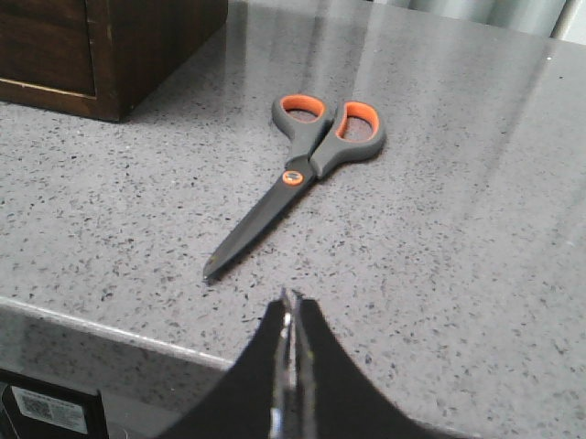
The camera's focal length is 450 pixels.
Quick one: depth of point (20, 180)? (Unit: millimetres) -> ~213 millimetres.
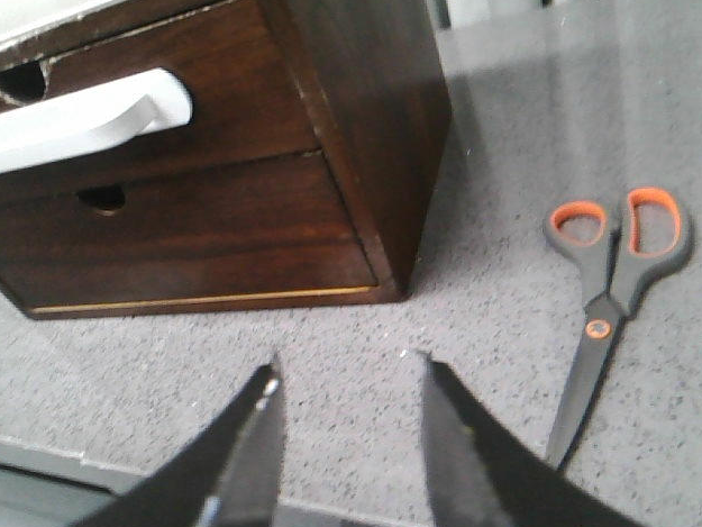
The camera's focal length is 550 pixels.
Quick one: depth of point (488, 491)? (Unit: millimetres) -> ~70 millimetres.
